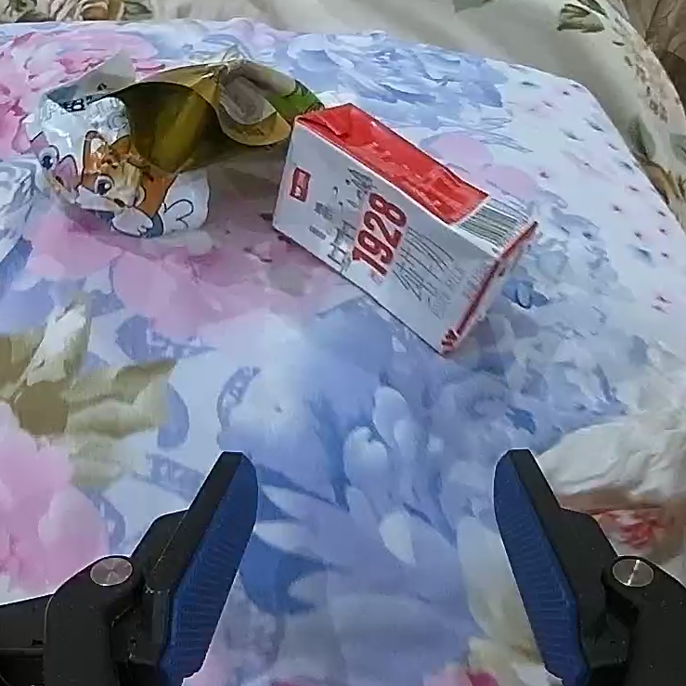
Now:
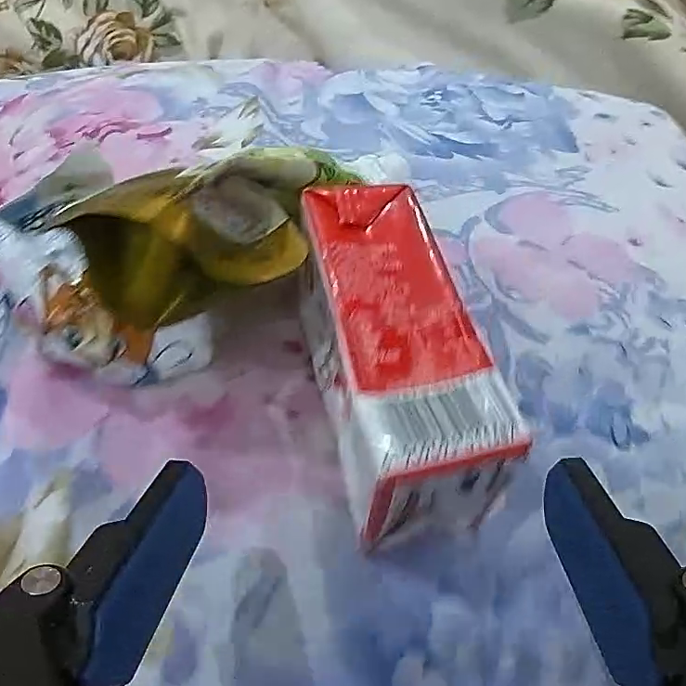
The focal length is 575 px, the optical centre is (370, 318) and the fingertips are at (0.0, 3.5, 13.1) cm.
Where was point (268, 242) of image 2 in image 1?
[262, 125]
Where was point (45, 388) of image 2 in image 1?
[67, 237]
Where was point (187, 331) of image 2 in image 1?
[191, 192]
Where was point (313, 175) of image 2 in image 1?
[292, 89]
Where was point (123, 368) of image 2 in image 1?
[137, 218]
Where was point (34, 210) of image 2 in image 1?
[73, 98]
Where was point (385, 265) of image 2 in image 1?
[363, 145]
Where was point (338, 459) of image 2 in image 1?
[304, 290]
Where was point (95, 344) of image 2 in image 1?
[122, 191]
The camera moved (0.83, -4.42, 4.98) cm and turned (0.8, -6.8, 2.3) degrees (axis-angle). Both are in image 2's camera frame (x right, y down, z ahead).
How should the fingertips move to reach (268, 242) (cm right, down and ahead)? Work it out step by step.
Same point in image 1: (262, 125)
Lens distortion: too large to triangulate
Estimated depth ≈ 14.3 cm
Right of the camera = (x − centre x) × depth ÷ focal length = (268 − 370) × 14.3 ÷ 575 = -2.5 cm
Down from the camera = (y − centre y) × depth ÷ focal length = (242 − 318) × 14.3 ÷ 575 = -1.9 cm
Offset = (right, down, depth) − fingertips = (-2.5, -1.9, 14.3) − (0.0, 3.5, 13.1) = (-2.5, -5.4, 1.2) cm
Between the fingers? no
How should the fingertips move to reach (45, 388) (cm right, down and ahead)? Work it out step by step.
Same point in image 1: (67, 237)
Lens distortion: too large to triangulate
Estimated depth ≈ 15.4 cm
Right of the camera ≈ -9.9 cm
Down from the camera ≈ 2.1 cm
Offset = (right, down, depth) − fingertips = (-9.9, 2.1, 15.4) − (0.0, 3.5, 13.1) = (-9.9, -1.4, 2.3) cm
Between the fingers? no
